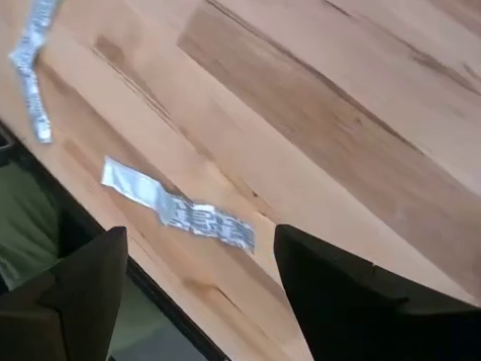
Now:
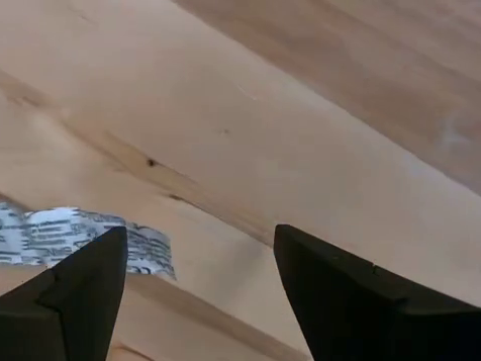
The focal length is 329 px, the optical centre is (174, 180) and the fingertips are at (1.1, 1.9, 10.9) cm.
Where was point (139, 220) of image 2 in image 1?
[243, 219]
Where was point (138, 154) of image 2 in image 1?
[250, 190]
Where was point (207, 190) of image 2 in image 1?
[278, 214]
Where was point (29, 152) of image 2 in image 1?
[200, 177]
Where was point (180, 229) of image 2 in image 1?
[261, 229]
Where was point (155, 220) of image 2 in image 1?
[250, 222]
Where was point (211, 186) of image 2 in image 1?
[281, 212]
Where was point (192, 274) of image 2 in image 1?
[261, 253]
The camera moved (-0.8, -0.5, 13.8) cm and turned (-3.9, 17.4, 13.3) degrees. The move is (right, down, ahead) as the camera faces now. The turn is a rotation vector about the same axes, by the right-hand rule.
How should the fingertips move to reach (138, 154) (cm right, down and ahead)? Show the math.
Same point in image 1: (250, 190)
Lens distortion: small
Without the rotation = (250, 190) rotated by (3.9, -17.4, -13.3) degrees = (147, 162)
Disparity in x = 147 - 138 = 9 px, too small to triangulate
Estimated depth ≈ 11.1 cm
Right of the camera = (x - centre x) × depth / focal length = (138 - 174) × 11.1 / 329 = -1.2 cm
Down from the camera = (y - centre y) × depth / focal length = (154 - 180) × 11.1 / 329 = -0.9 cm
From the fingertips = (right, down, depth) - fingertips = (-1.2, -0.9, 11.1) - (1.1, 1.9, 10.9) = (-2.3, -2.8, 0.2) cm
Between the fingers? no
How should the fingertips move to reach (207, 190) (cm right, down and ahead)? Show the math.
Same point in image 1: (278, 214)
Lens distortion: small, but the point shifts too little to triangulate reliably
Estimated depth ≈ 11.3 cm
Right of the camera = (x - centre x) × depth / focal length = (207 - 174) × 11.3 / 329 = 1.1 cm
Down from the camera = (y - centre y) × depth / focal length = (190 - 180) × 11.3 / 329 = 0.3 cm
From the fingertips = (right, down, depth) - fingertips = (1.1, 0.3, 11.3) - (1.1, 1.9, 10.9) = (0.0, -1.6, 0.4) cm
Between the fingers? maybe
